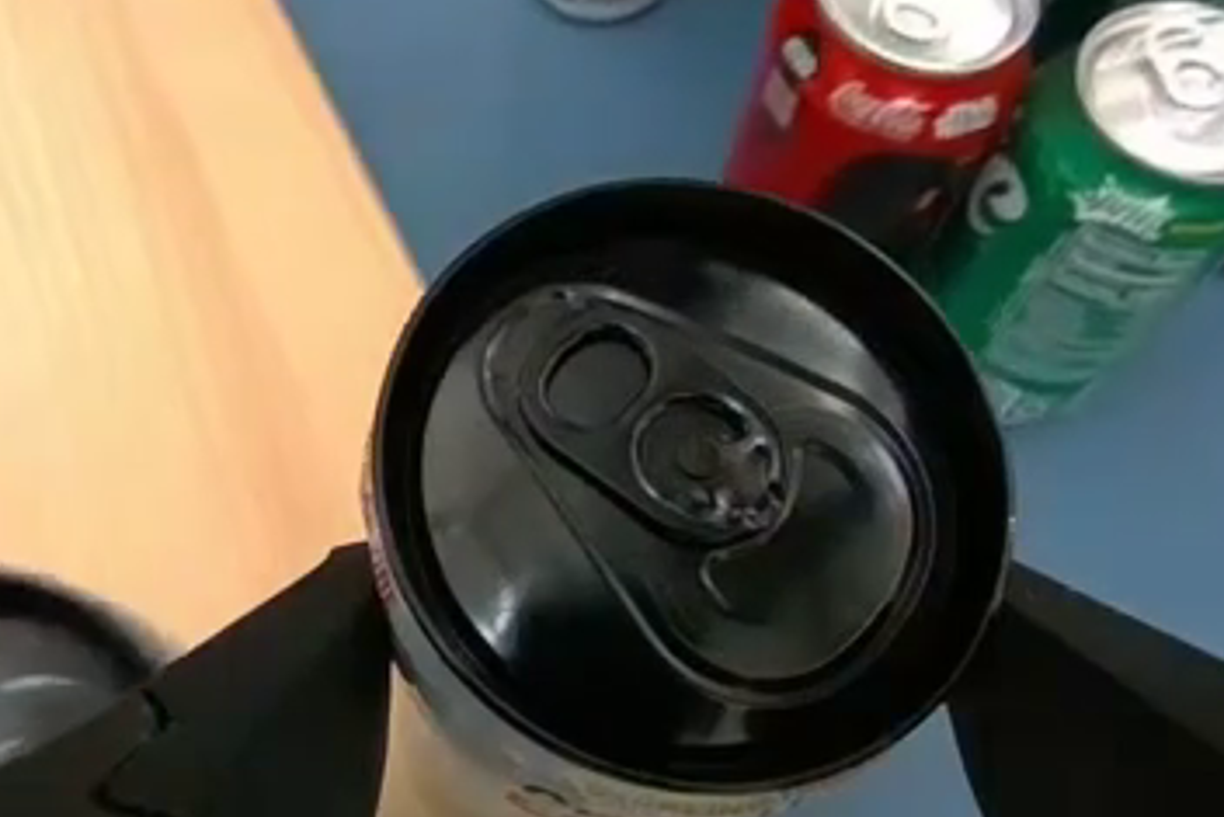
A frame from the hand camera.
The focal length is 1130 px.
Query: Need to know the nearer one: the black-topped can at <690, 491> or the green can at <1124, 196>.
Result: The black-topped can.
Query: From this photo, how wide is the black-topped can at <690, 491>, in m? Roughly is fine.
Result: 0.06 meters.
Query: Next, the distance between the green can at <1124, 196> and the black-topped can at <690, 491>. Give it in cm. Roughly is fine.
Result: 20 centimeters.
